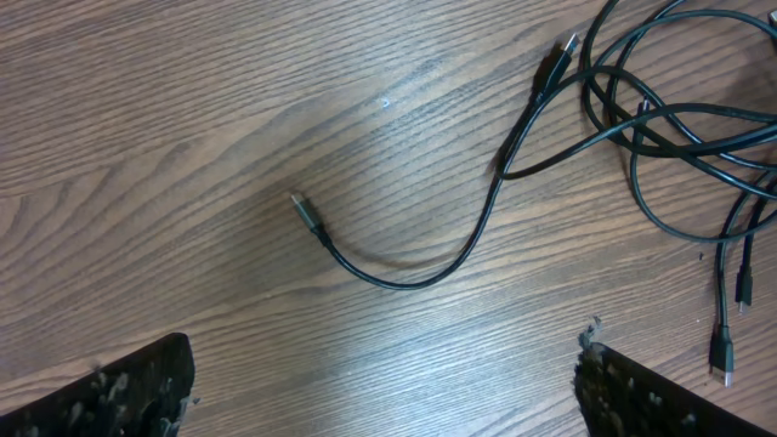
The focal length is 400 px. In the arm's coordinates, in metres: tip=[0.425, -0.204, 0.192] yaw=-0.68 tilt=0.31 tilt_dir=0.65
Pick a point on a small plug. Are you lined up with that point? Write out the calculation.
Small plug: pixel (721, 345)
Where the gripper would land: (367, 225)
Gap right in the picture: about 0.293 m
Gap up in the picture: about -0.100 m
Picture right, in the arm's axes = (cos(yaw), sin(yaw)) = (cos(-0.68), sin(-0.68)) = (0.778, -0.629)
Picture up, in the arm's axes = (-sin(yaw), cos(yaw)) = (0.629, 0.778)
Move = gap right * picture right + gap up * picture up = 0.293 * (0.778, -0.629) + (-0.100) * (0.629, 0.778) = (0.165, -0.262) m
Target = tip + move = (0.425, -0.204) + (0.165, -0.262) = (0.590, -0.466) m
Length of the move = sqrt(0.165^2 + (-0.262)^2) = 0.310 m
Lined up (within 0.02 m)? 0.310 >= 0.02, so no
